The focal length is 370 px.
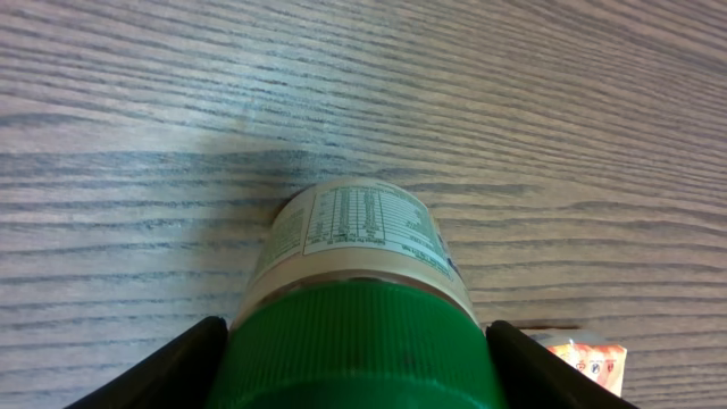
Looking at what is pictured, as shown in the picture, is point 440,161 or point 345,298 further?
point 440,161

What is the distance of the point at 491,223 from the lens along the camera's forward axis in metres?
0.174

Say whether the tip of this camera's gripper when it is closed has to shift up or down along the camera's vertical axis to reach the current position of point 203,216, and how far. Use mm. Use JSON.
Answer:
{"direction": "up", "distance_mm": 30}

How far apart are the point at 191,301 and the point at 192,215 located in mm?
34

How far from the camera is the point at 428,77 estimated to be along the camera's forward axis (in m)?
0.160

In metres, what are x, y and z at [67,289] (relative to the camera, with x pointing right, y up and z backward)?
(-0.105, -0.031, -0.131)

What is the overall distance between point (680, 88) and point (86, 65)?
0.913 ft

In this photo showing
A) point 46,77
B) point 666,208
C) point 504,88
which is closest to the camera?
point 46,77

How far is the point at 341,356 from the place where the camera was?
0.198ft

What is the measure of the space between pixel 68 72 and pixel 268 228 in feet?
0.288

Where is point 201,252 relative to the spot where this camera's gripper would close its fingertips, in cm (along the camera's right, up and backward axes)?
(-6.1, 1.6, -4.7)

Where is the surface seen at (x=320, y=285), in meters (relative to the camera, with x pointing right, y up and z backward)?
(-0.008, -0.017, -0.075)

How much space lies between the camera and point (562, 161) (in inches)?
7.14

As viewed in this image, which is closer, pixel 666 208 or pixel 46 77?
pixel 46 77

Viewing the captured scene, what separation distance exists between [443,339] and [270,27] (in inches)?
5.08

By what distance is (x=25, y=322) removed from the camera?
0.422 ft

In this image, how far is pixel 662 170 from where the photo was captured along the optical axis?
19.9cm

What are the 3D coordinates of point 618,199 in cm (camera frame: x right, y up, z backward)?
(13.6, 0.2, -19.2)

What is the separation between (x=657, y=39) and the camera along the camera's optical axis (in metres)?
0.191

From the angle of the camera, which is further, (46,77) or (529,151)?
(529,151)

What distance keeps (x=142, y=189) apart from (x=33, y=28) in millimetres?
62

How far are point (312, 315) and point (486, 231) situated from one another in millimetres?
125

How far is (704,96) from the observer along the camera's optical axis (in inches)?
7.97

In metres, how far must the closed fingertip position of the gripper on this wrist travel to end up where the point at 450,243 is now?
0.086

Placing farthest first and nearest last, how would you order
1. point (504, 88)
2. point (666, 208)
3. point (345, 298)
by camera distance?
point (666, 208)
point (504, 88)
point (345, 298)

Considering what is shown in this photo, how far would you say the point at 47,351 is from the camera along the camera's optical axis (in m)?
0.131

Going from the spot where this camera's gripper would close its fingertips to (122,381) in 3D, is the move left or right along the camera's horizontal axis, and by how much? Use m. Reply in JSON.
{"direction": "left", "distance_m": 0.040}
